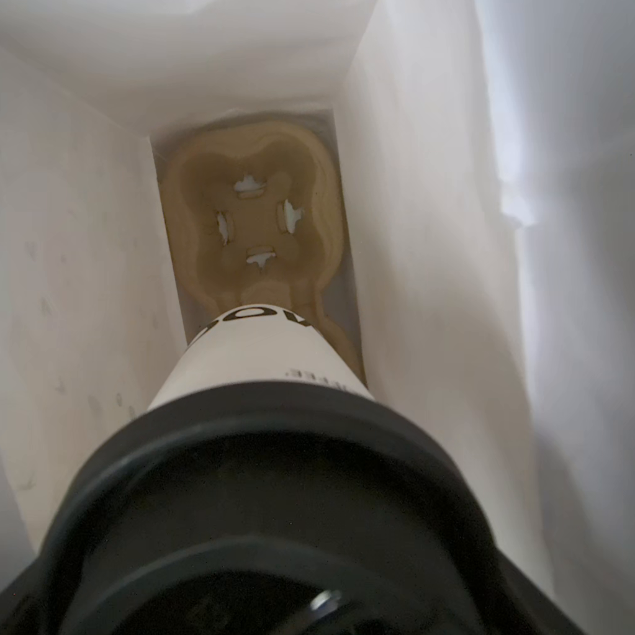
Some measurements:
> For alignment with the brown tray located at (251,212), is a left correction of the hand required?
yep
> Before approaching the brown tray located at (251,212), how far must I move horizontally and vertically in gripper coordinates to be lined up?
15 mm to the left / 31 mm up
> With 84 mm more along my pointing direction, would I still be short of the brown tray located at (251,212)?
yep
